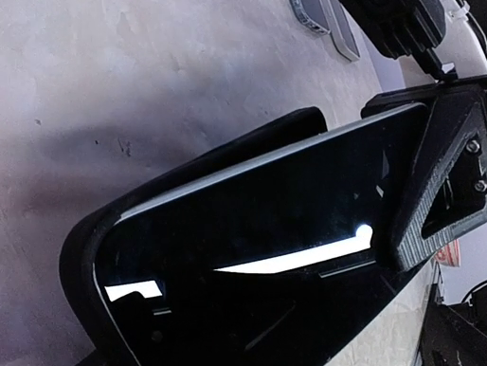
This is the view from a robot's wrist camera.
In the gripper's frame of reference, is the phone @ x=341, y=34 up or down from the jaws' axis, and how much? 0.058 m up.
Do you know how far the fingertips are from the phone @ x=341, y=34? Roughly 0.383 m.
